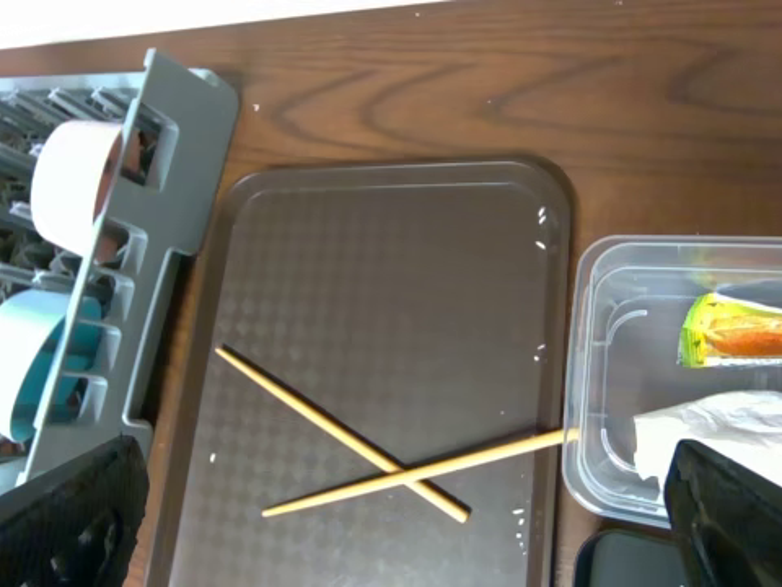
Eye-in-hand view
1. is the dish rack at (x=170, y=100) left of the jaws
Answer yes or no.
yes
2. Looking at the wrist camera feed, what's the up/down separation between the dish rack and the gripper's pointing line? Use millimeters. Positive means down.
-35
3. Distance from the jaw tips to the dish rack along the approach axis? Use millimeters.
380
